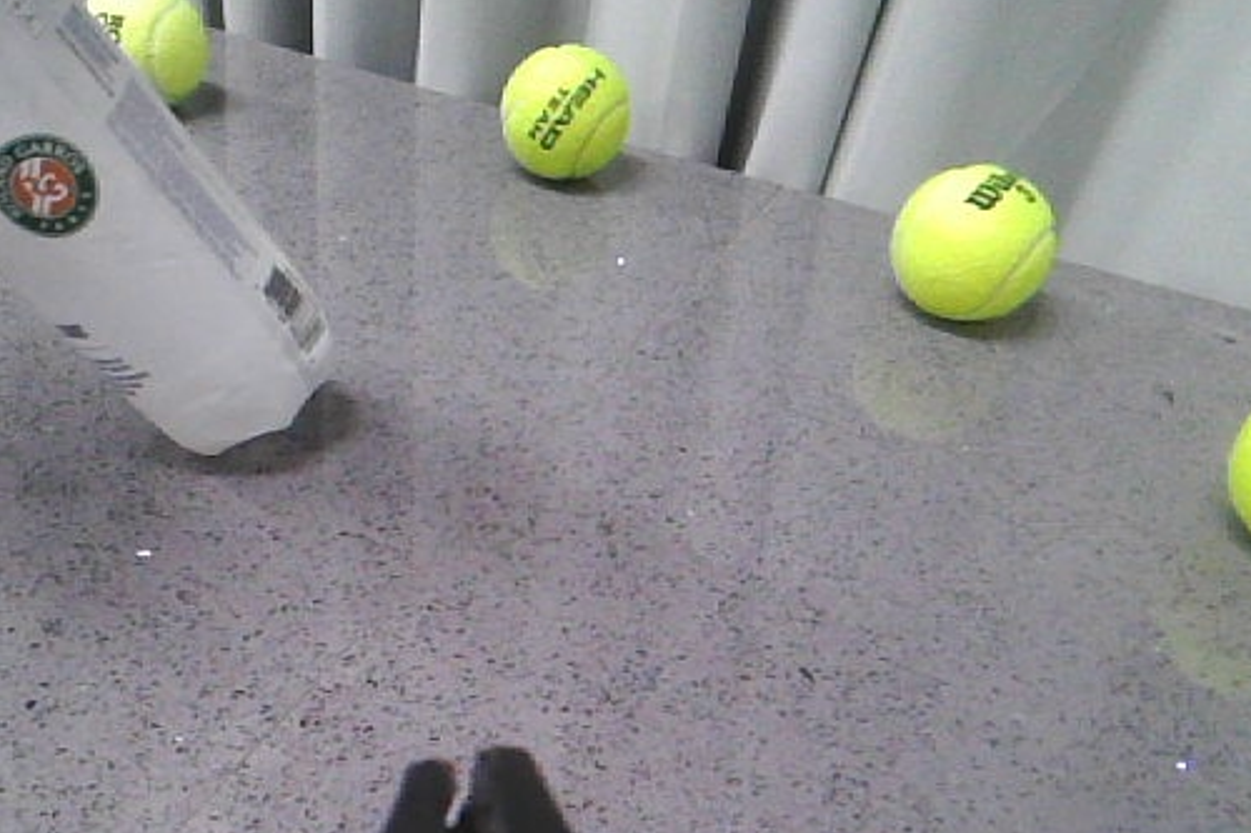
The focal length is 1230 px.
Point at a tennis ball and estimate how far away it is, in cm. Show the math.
Pixel: (972, 233)
Opposite edges: (974, 166), (974, 318)
Apparent span = 318 - 166 = 152 px
True span ≈ 6.5 cm
Distance = focal length * true span / apparent span = 1230 * 6.5 / 152 = 52.6 cm
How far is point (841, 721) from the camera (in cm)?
36.2
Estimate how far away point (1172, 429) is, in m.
0.506
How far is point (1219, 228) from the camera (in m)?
0.601
